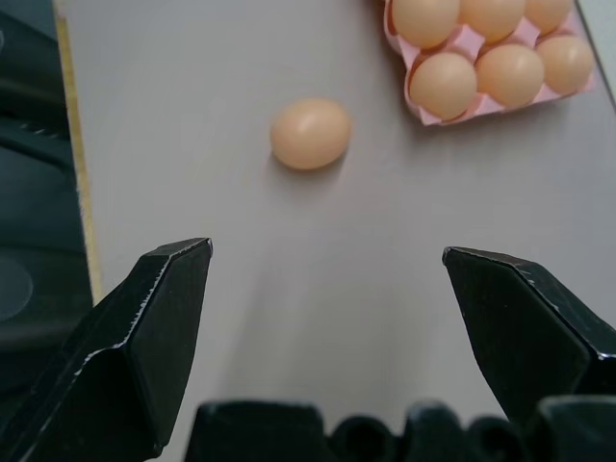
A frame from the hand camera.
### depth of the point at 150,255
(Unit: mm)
around 74 millimetres

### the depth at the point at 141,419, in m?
around 0.063 metres

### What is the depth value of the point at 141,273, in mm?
around 69 millimetres

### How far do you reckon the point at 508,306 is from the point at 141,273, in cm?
around 7.0 centimetres

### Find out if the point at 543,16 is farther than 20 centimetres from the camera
yep

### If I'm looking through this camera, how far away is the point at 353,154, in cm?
around 23.5 centimetres

